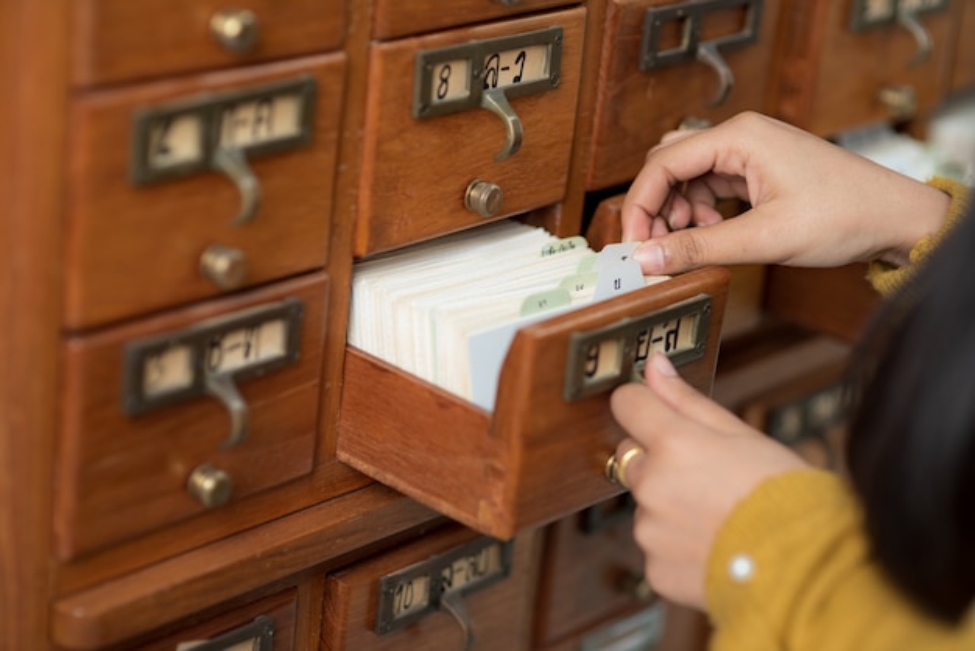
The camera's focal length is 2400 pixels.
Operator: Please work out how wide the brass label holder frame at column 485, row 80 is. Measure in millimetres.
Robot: 82 millimetres
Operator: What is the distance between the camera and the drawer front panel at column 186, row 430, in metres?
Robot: 1.223 metres
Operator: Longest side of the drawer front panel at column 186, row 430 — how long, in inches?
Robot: 6.1 inches
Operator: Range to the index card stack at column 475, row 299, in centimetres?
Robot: 128.3 centimetres
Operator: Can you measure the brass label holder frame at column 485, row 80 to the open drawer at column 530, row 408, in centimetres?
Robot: 19.9 centimetres
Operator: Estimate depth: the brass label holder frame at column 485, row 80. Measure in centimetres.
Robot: 130.2 centimetres
